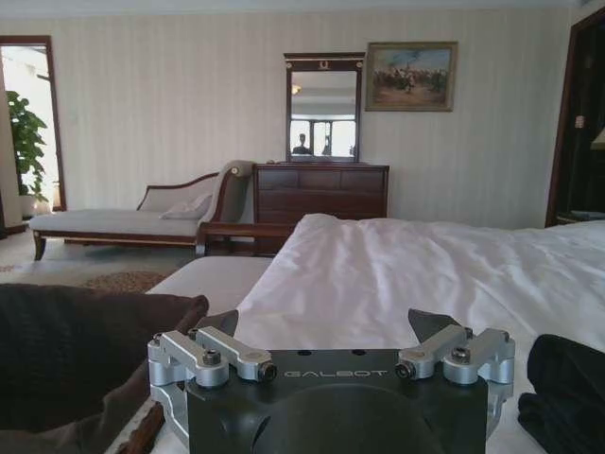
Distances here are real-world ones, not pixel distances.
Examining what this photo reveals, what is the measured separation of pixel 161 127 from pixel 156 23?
959 mm

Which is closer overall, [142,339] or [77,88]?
[142,339]

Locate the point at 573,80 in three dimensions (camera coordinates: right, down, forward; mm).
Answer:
(2309, -1302, 3178)

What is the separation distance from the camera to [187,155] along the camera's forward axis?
370.5 cm

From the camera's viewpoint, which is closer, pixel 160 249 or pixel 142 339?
pixel 142 339

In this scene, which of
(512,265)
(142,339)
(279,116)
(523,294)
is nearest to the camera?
(142,339)

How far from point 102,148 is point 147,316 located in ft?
12.347

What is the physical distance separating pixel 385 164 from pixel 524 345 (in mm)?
3193

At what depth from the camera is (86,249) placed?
3657 millimetres

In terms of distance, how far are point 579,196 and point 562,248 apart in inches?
101.84

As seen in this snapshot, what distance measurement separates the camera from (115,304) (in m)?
0.589

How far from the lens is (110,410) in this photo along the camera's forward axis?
0.320 m

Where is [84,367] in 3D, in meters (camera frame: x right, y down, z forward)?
(-0.356, 0.219, 0.603)

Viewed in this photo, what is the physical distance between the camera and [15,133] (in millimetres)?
4457

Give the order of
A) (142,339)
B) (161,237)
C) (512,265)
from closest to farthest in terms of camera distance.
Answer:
(142,339) < (512,265) < (161,237)

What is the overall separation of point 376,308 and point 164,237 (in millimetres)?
2750

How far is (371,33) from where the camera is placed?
3.390 metres

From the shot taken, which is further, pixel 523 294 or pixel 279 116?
pixel 279 116

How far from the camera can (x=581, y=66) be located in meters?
3.143

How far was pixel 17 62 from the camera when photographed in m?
4.086

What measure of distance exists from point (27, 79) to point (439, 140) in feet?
14.749

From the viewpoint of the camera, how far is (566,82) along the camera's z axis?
3217 millimetres

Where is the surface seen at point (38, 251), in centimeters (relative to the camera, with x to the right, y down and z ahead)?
(-229.6, 15.9, 321.0)
